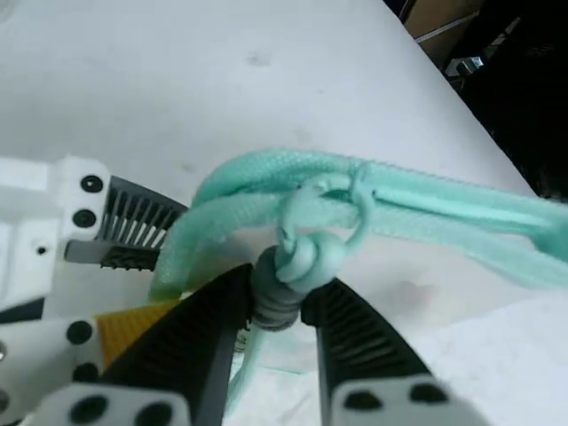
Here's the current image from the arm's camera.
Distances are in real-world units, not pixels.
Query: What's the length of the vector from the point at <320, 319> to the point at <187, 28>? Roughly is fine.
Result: 36 cm
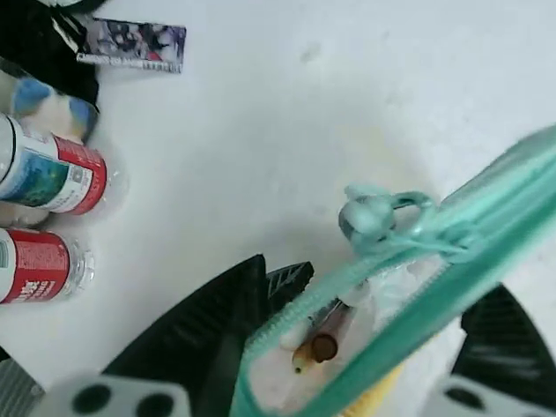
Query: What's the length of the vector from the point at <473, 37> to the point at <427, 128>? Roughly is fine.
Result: 8 cm
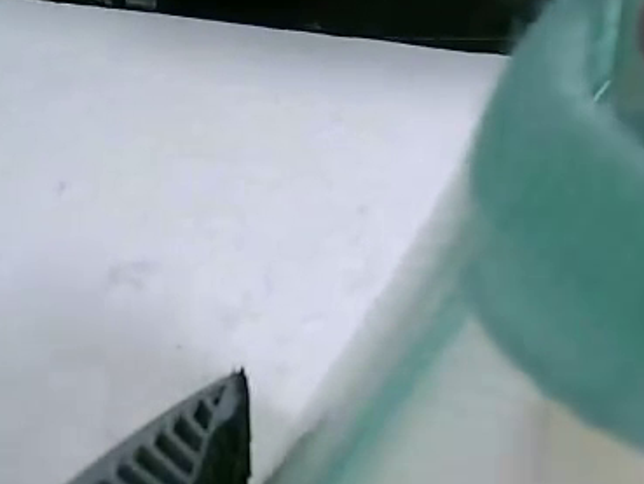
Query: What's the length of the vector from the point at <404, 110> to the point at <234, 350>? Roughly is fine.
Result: 19 cm
